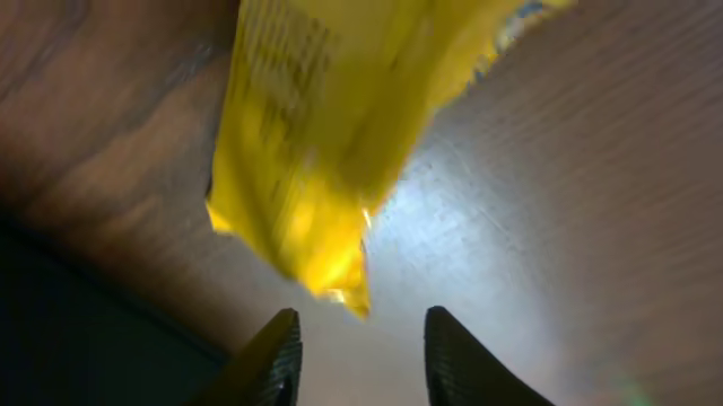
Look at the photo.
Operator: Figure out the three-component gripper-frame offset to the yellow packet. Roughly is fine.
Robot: left: 0 centimeters, up: 7 centimeters and back: 0 centimeters
